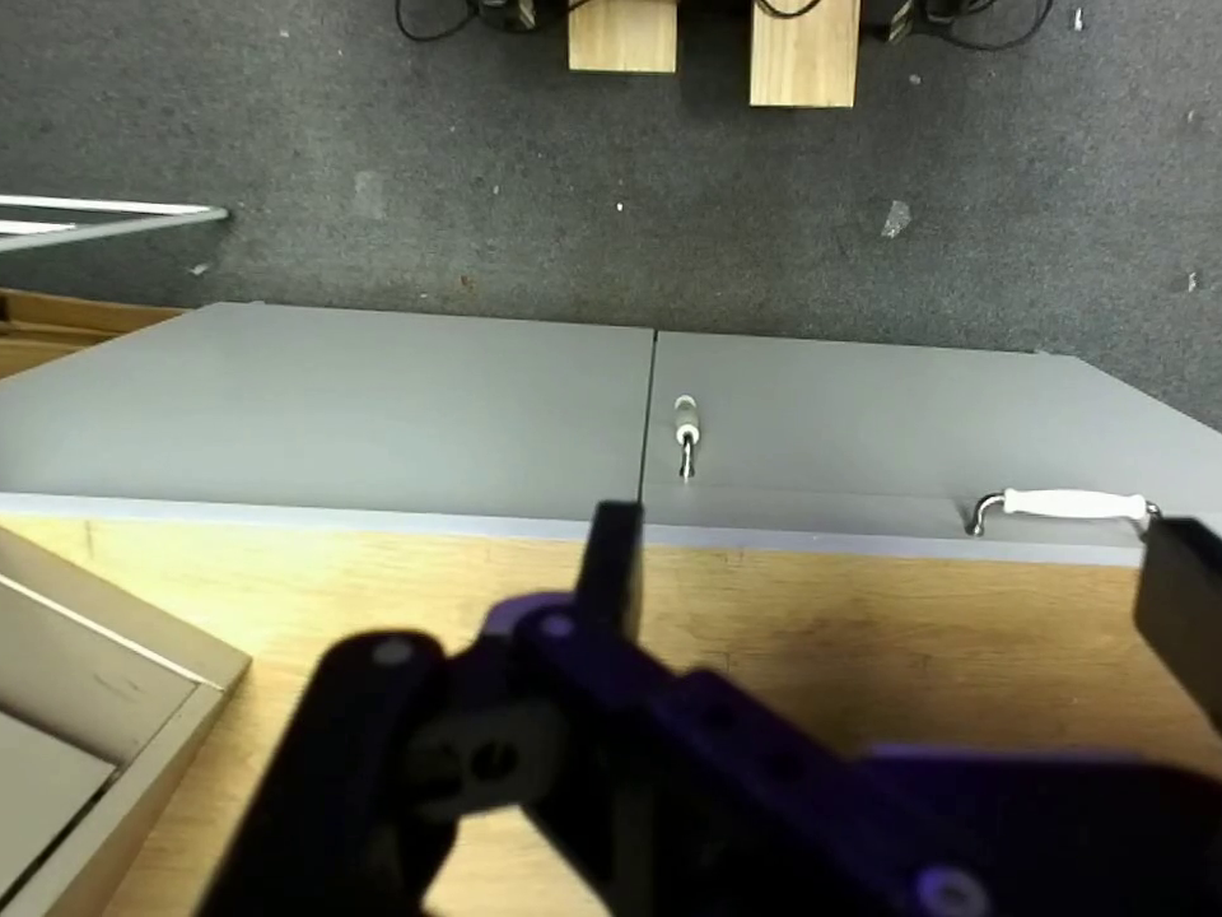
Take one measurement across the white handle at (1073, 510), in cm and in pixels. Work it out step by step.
Physical span ≈ 14.1 cm
Endpoints: (962, 512), (1160, 510)
Span in pixels = √((1160 - 962)² + (512 - 510)²) = 198 px
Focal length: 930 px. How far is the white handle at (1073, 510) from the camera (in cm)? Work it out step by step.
Distance = focal length · physical span / span in pixels = 930 · 14.1 / 198 = 66.2 cm
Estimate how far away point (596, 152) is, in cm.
143.8
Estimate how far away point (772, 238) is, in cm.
147.9
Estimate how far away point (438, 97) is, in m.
1.414
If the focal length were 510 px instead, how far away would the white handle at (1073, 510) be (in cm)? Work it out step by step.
Distance = focal length · physical span / span in pixels = 510 · 14.1 / 198 = 36.3 cm
